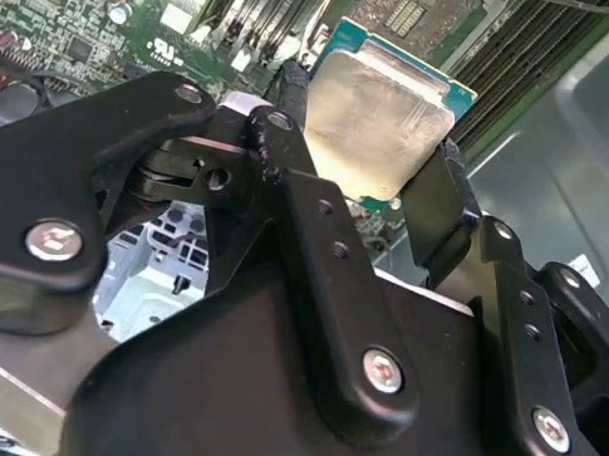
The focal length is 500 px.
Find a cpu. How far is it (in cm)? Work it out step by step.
Position in the image: (378, 121)
Endpoints: (309, 84), (431, 155)
Apparent span = sqrt((431 - 309)**2 + (155 - 84)**2) = 141 px
Physical span ~ 4.2 cm
Distance = focal length * physical span / apparent span = 500 * 4.2 / 141 = 14.9 cm
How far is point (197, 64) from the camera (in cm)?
26.9
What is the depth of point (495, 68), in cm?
26.6
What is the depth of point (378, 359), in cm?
6.3
